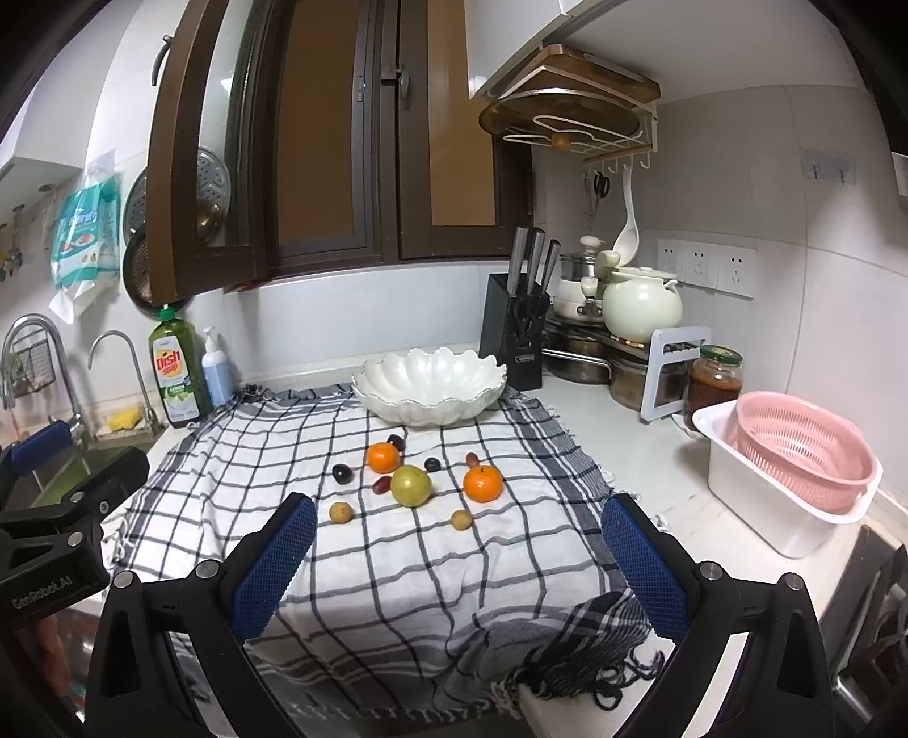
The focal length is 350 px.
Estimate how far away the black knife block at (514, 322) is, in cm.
69.7
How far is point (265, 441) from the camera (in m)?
0.540
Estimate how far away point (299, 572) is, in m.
0.296
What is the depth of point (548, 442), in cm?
52.5
